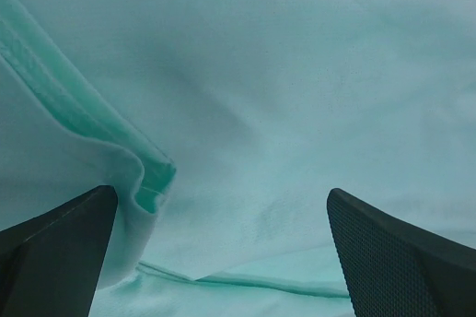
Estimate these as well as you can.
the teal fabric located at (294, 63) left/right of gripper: Right
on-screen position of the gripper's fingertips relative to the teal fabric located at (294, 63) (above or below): Below
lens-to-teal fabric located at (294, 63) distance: 17.2 centimetres
